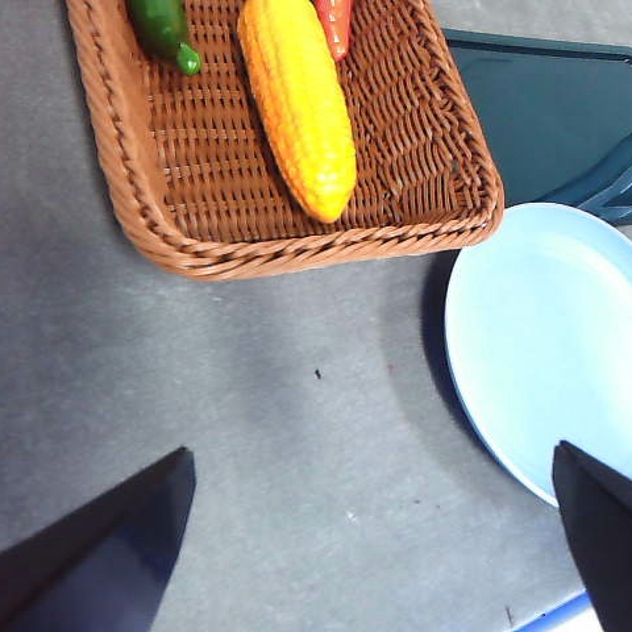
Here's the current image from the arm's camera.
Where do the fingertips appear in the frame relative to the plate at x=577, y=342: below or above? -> below
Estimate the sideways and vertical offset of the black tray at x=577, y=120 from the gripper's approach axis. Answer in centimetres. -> right 16.1 and up 5.0
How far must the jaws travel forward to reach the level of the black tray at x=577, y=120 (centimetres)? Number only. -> 40.5
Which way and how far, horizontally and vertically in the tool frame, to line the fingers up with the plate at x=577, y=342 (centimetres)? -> right 13.4 and down 8.6
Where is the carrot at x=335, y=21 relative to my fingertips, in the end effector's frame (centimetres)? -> left 2.6, up 11.1 and forward 29.9
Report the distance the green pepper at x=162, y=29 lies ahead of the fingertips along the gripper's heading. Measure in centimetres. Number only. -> 23.3
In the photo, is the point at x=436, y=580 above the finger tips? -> no
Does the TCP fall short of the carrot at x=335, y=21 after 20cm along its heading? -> yes
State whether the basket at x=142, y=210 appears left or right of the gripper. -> left
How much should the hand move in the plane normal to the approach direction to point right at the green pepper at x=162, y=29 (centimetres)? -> left 11.0 and up 10.1
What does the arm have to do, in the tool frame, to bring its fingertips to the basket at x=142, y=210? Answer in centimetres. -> left 9.5, up 2.6 and forward 13.7
